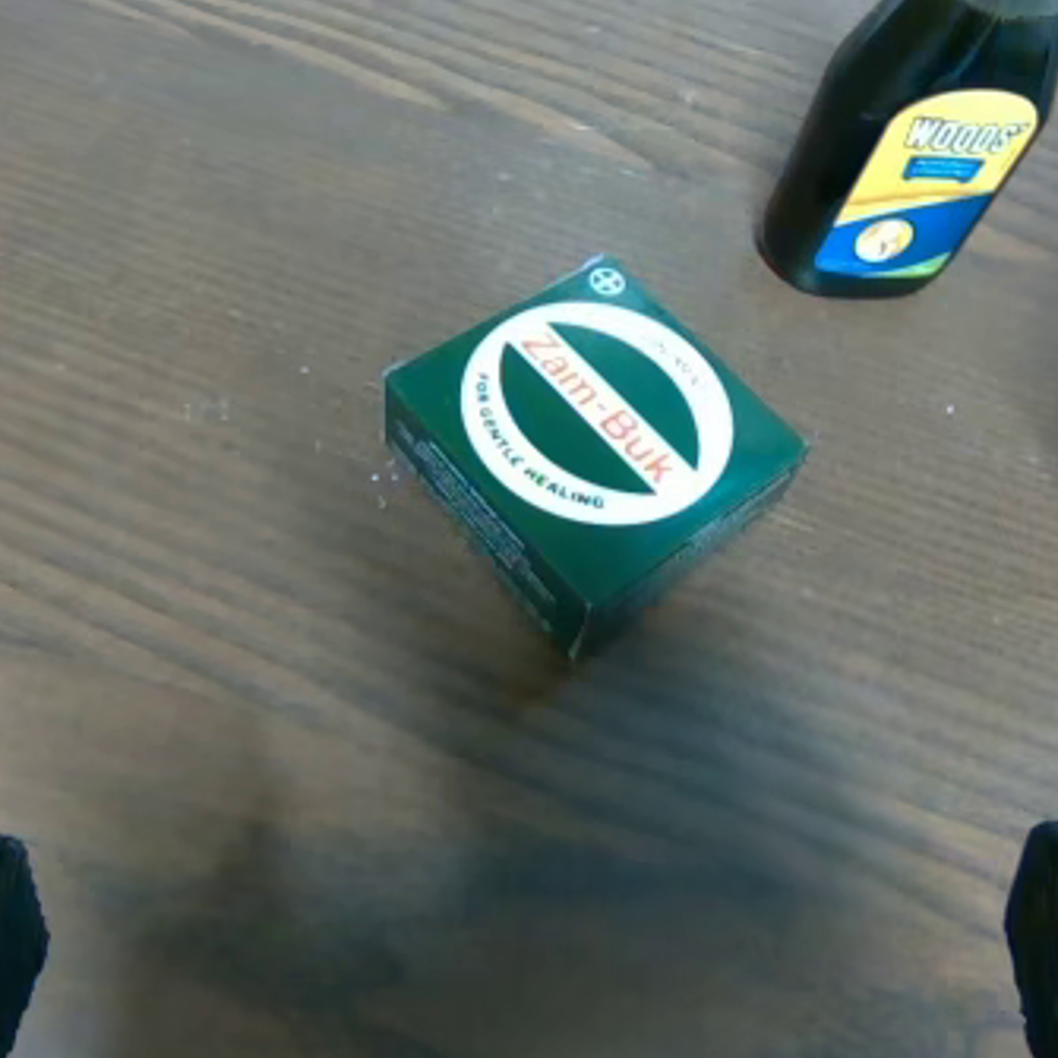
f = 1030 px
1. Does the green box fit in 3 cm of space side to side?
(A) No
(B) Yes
(A)
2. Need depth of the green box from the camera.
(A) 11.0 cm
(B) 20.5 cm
(B)
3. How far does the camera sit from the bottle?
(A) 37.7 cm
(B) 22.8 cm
(B)
